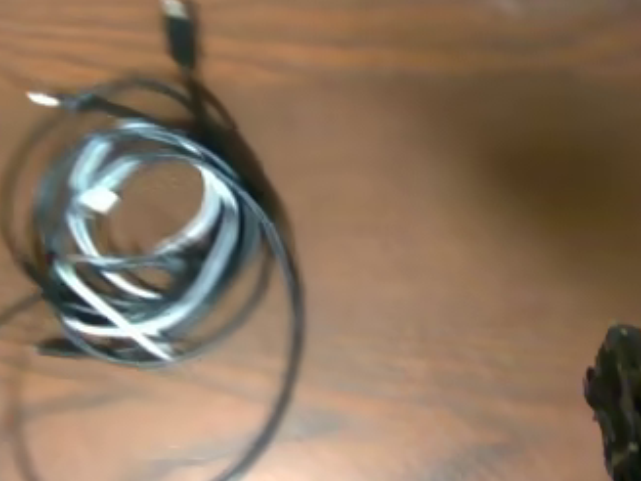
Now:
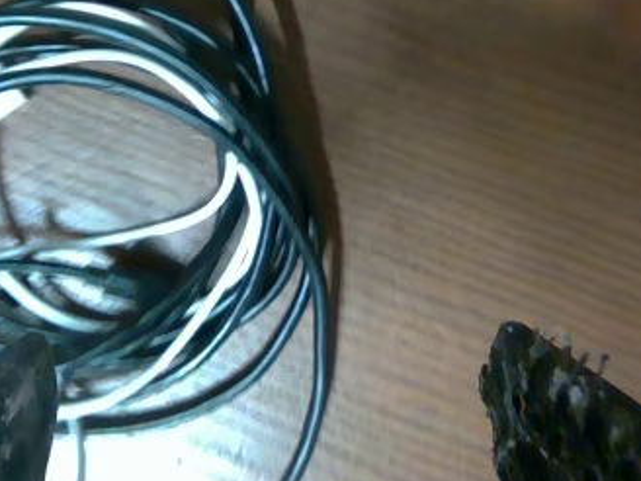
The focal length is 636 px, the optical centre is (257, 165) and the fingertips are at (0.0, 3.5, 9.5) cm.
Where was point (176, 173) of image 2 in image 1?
[191, 203]
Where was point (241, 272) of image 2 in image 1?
[233, 240]
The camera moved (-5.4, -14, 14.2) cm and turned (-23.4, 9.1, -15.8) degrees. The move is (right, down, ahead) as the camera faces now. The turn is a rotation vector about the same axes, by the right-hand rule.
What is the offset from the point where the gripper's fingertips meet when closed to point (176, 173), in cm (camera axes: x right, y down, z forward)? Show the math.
Match in image 1: (191, 203)
Lens distortion: small
With the camera's turn undone = (191, 203) rotated by (23.4, -9.1, 15.8) degrees = (108, -104)
Parallax in y = -104 - 173 = -277 px
Pixels from centre = -104 - 165 = -269 px
Depth = (focal length * move down - pixels from centre * move ahead) / parallax = (636 * (-14) - (-269) * 14.2) / (-277) = (-8904 - (-3819.8)) / (-277) = -5084.2 / (-277) = 18.4 cm
Right of the camera = (x - centre x) * depth / focal length = (176 - 257) * 18.4 / 636 = -2.3 cm
Down from the camera = (y - centre y) * depth / focal length = (173 - 165) * 18.4 / 636 = 0.2 cm
Offset = (right, down, depth) - fingertips = (-2.3, 0.2, 18.4) - (0.0, 3.5, 9.5) = (-2.3, -3.3, 8.9) cm
Between the fingers? no
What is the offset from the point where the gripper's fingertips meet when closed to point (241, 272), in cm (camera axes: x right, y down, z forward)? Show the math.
Match in image 1: (233, 240)
Lens distortion: small
With the camera's turn undone = (233, 240) rotated by (23.4, -9.1, 15.8) degrees = (144, -49)
Parallax in y = -49 - 272 = -321 px
Pixels from centre = -49 - 165 = -214 px
Depth = (focal length * move down - pixels from centre * move ahead) / parallax = (636 * (-14) - (-214) * 14.2) / (-321) = (-8904 - (-3038.8)) / (-321) = -5865.2 / (-321) = 18.3 cm
Right of the camera = (x - centre x) * depth / focal length = (241 - 257) * 18.3 / 636 = -0.5 cm
Down from the camera = (y - centre y) * depth / focal length = (272 - 165) * 18.3 / 636 = 3.1 cm
Offset = (right, down, depth) - fingertips = (-0.5, 3.1, 18.3) - (0.0, 3.5, 9.5) = (-0.5, -0.4, 8.8) cm
Between the fingers? no
